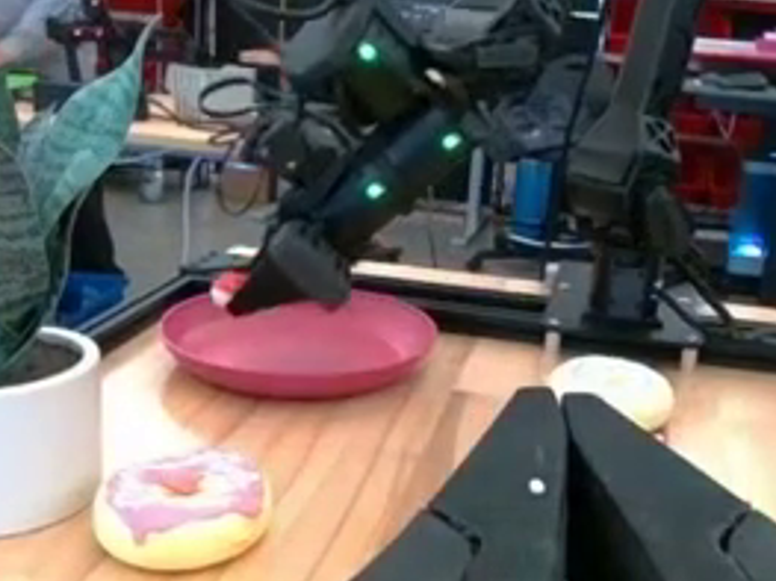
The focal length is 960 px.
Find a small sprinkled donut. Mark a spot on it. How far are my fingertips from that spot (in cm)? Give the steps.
Where the fingertips would meet: at (565, 445), depth ≈ 11.0 cm
Small sprinkled donut: at (184, 505), depth ≈ 44.0 cm
Forward = object depth − fingertip depth = 44.0 − 11.0 = 33.0 cm
Right of the fingertips ≈ -14.5 cm
Down from the fingertips ≈ 8.6 cm
Total distance = √(forward² + right² + down²) = √(33.0² + (-14.5)² + 8.6²) = 37.1 cm
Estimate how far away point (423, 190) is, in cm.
63.0
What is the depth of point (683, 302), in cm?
82.1
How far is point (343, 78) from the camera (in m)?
0.579
